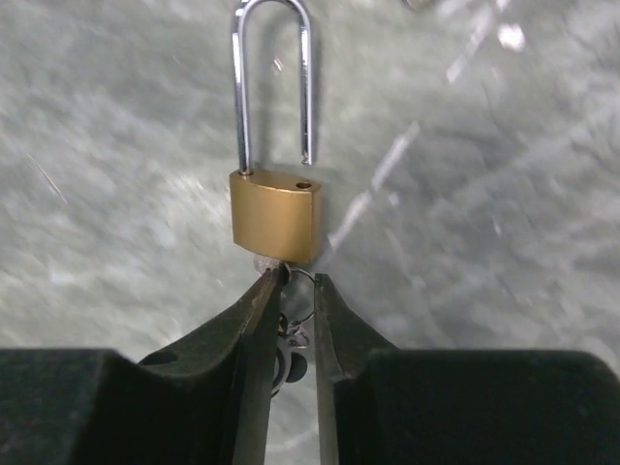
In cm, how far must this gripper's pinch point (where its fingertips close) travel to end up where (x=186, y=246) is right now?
4.4

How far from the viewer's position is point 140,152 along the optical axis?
0.151 meters

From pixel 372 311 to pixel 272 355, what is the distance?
47 mm

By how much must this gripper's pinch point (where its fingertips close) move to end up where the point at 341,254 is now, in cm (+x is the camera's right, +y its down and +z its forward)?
(1.6, -1.0, 0.2)

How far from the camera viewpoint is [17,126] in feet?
0.508

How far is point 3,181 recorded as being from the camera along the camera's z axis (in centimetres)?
16.2

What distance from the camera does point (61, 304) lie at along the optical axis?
0.173 meters

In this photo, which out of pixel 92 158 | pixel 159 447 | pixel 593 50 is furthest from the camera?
pixel 92 158

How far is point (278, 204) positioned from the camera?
0.436 ft

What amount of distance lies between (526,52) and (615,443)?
0.128 meters

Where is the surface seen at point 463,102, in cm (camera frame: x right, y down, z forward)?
(4.9, -4.2, 13.3)

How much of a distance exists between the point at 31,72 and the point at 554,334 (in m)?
0.209

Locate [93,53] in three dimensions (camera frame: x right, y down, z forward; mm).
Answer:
(-75, -62, 144)

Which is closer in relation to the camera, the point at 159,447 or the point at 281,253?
the point at 159,447

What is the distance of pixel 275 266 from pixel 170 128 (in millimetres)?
62

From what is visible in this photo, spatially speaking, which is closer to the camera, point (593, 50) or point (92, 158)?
point (593, 50)

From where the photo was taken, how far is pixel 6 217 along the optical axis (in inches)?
6.52

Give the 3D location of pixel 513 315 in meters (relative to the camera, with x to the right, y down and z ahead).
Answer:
(0.073, 0.030, 0.149)

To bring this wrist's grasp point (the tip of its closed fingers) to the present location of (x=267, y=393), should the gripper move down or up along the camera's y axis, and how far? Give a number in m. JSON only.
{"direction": "down", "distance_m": 0.024}

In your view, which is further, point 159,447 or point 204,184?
point 204,184

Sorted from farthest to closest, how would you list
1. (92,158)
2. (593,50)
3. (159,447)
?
(92,158) → (593,50) → (159,447)

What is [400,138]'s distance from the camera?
13.9 centimetres

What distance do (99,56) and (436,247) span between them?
0.134m

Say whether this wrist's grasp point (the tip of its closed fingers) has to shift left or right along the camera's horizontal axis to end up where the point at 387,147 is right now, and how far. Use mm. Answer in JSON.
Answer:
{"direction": "right", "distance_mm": 31}

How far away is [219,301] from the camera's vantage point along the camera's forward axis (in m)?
0.163

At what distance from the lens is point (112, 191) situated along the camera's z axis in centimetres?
15.7
